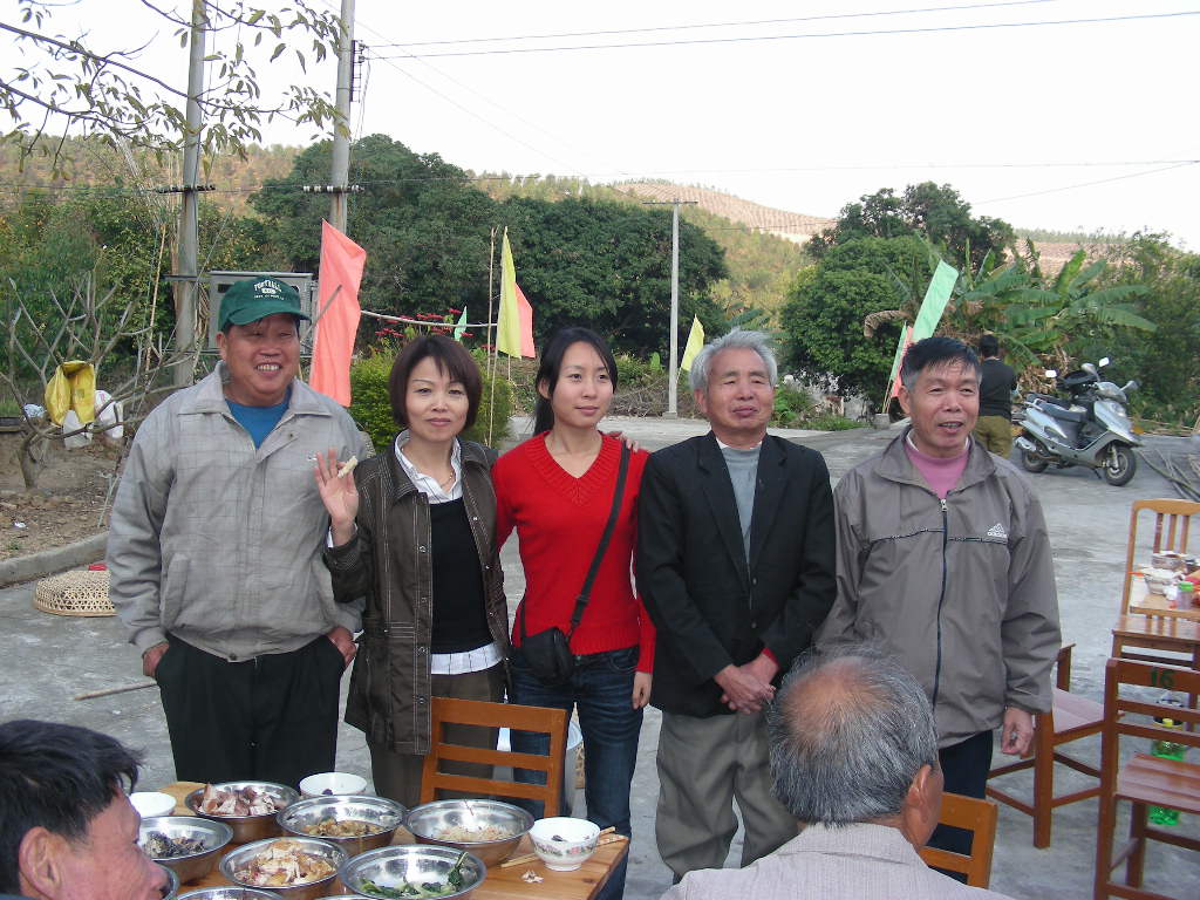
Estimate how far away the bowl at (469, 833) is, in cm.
224.5
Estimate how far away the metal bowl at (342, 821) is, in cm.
224.5
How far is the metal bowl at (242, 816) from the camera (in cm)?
231.4
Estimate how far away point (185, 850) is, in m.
2.097
